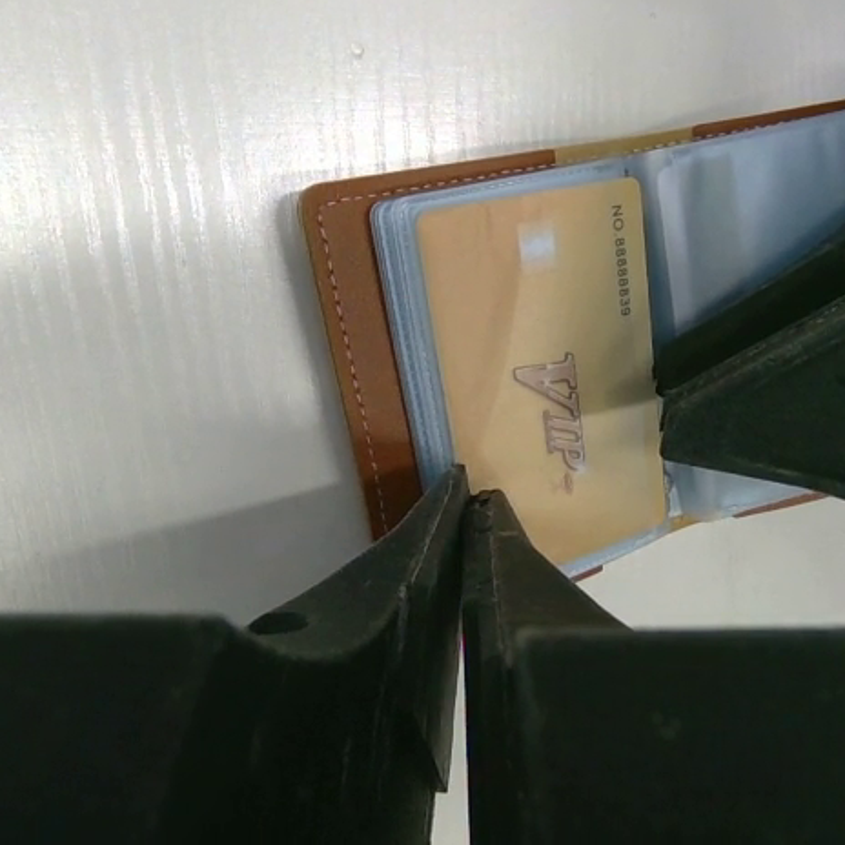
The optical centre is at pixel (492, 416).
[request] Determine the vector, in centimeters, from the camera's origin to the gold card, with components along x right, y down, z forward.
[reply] 1.0, -2.6, 15.0
